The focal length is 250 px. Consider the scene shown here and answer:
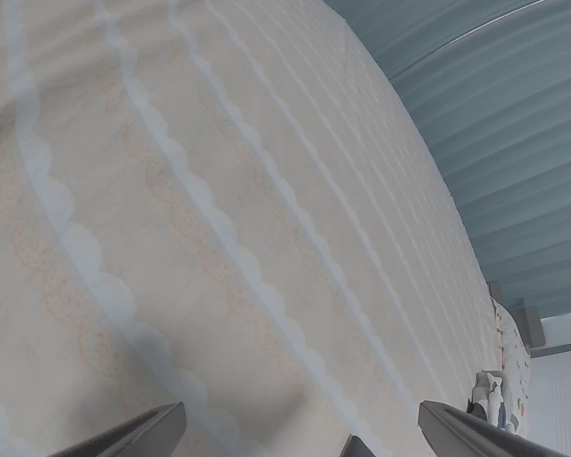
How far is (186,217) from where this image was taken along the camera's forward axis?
0.147 metres

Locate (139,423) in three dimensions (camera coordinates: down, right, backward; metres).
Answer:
(0.059, -0.048, -0.059)

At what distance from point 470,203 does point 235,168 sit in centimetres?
147.6

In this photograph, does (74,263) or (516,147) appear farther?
(516,147)

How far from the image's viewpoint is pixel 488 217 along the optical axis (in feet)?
3.883

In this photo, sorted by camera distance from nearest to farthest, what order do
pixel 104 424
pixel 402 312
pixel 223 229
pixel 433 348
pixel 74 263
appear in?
1. pixel 104 424
2. pixel 74 263
3. pixel 223 229
4. pixel 402 312
5. pixel 433 348

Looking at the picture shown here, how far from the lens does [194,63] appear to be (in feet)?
0.677

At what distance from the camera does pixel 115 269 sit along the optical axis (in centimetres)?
10.9

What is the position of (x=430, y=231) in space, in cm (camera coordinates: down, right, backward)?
(-0.4, 31.1, -50.4)

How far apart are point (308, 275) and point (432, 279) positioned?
327 millimetres

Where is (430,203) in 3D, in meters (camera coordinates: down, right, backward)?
(-0.077, 0.372, -0.609)

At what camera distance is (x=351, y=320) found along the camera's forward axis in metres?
0.209

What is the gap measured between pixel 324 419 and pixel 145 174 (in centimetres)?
20.0

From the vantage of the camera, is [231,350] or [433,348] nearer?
[231,350]

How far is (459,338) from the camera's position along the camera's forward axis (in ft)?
1.413

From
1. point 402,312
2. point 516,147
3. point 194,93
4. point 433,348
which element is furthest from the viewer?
point 516,147

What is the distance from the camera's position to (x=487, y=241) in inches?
48.08

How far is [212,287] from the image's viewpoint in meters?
0.140

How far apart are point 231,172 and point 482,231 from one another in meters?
1.549

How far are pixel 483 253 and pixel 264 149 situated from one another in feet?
5.186

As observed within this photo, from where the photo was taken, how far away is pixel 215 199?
0.545 feet

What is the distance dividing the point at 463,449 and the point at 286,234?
17.0 centimetres

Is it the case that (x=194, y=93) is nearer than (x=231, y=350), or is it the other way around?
(x=231, y=350)
